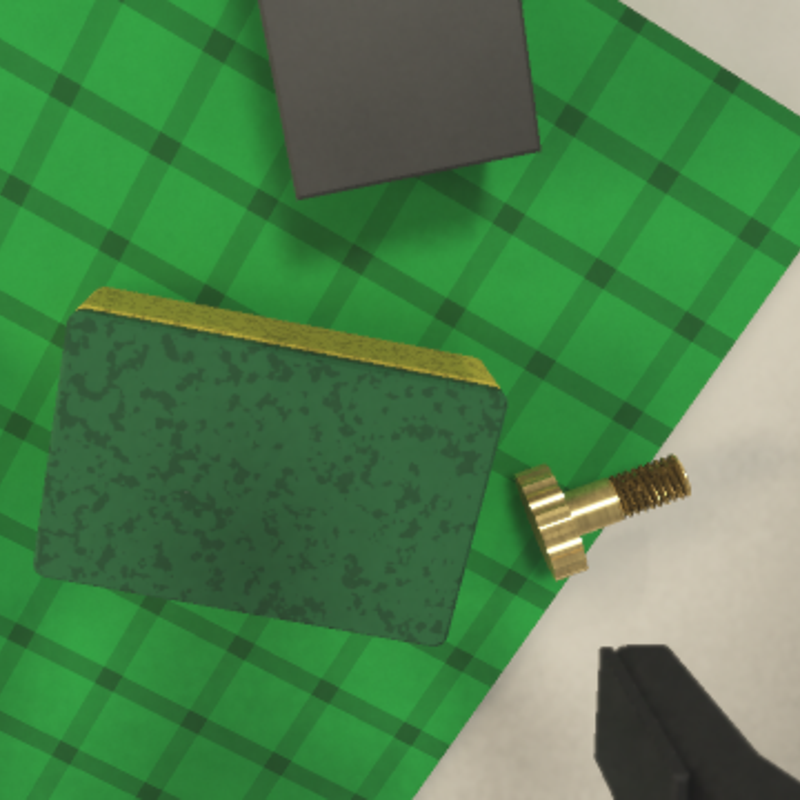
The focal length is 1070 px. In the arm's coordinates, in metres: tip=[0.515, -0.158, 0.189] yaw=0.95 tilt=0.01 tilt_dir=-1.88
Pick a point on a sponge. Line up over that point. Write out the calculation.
Sponge: at (265, 465)
Where the gripper would land: (257, 474)
Gap right in the image ≈ 0.002 m
Gap up in the image ≈ 0.003 m
Image right, in the arm's axes = (cos(yaw), sin(yaw)) = (cos(0.95), sin(0.95)) = (0.582, 0.813)
Image up, in the arm's axes = (-sin(yaw), cos(yaw)) = (-0.813, 0.582)
Move = gap right * image right + gap up * image up = 0.002 * (0.582, 0.813) + 0.003 * (-0.813, 0.582) = (-0.001, 0.003) m
Goal = tip + move = (0.515, -0.158) + (-0.001, 0.003) = (0.514, -0.155) m
Distance to move = sqrt((-0.001)^2 + 0.003^2) = 0.003 m
Already lined up (within 0.02 m)? 0.003 < 0.02, so yes
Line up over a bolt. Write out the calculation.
Bolt: at (592, 507)
Where the gripper would land: (257, 474)
Gap right in the image ≈ 0.083 m
Gap up in the image ≈ -0.016 m
Image right, in the arm's axes = (cos(yaw), sin(yaw)) = (cos(0.95), sin(0.95)) = (0.582, 0.813)
Image up, in the arm's axes = (-sin(yaw), cos(yaw)) = (-0.813, 0.582)
Move = gap right * image right + gap up * image up = 0.083 * (0.582, 0.813) + (-0.016) * (-0.813, 0.582) = (0.061, 0.058) m
Goal = tip + move = (0.515, -0.158) + (0.061, 0.058) = (0.576, -0.100) m
Distance to move = sqrt(0.061^2 + 0.058^2) = 0.084 m
Already lined up (within 0.02 m)? 0.084 >= 0.02, so no
